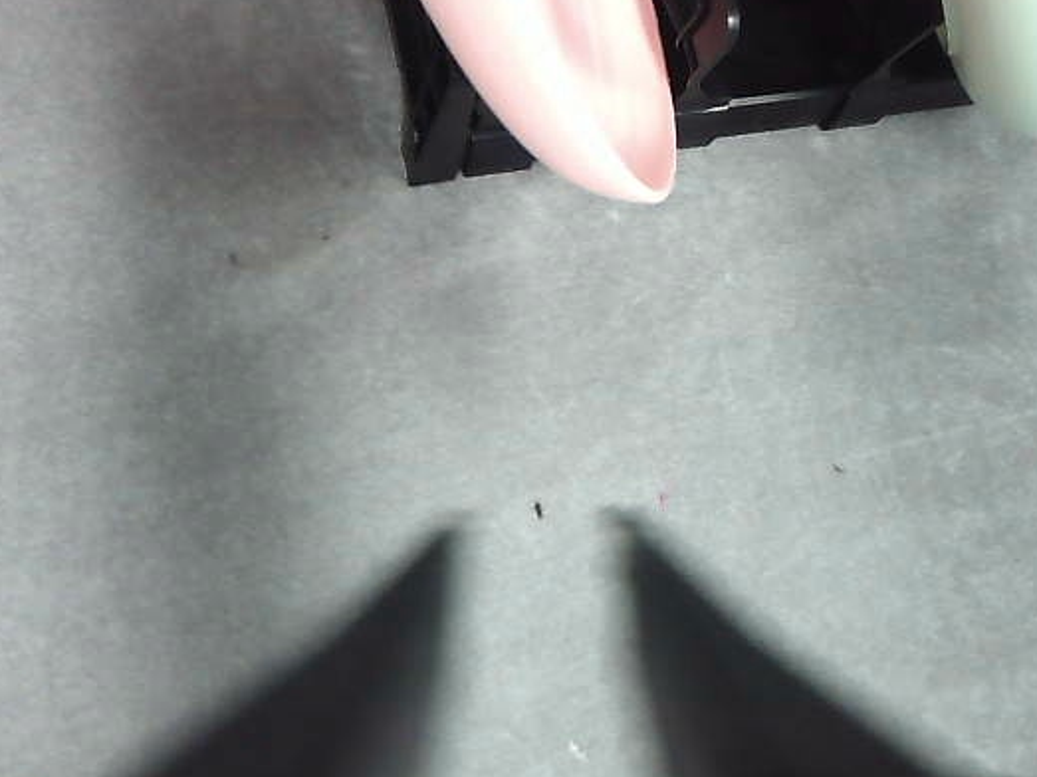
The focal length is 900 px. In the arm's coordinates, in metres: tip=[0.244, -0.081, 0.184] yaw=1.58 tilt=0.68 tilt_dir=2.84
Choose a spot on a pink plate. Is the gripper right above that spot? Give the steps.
Pink plate: pixel (526, 2)
Where the gripper would land: (415, 564)
Error right in the picture ≈ 0.000 m
Error up in the picture ≈ 0.094 m
Picture right, in the arm's axes = (cos(yaw), sin(yaw)) = (cos(1.58), sin(1.58)) = (-0.009, 1.000)
Picture up, in the arm's axes = (-sin(yaw), cos(yaw)) = (-1.000, -0.009)
Move = error right × picture right + error up × picture up = 0.000 × (-0.009, 1.000) + 0.094 × (-1.000, -0.009) = (-0.094, -0.001) m
New position = tip + move = (0.244, -0.081) + (-0.094, -0.001) = (0.150, -0.082) m
Length of the move = √((-0.094)² + (-0.001)²) = 0.094 m
Lined up (within 0.02 m)? 0.094 ≥ 0.02, so no
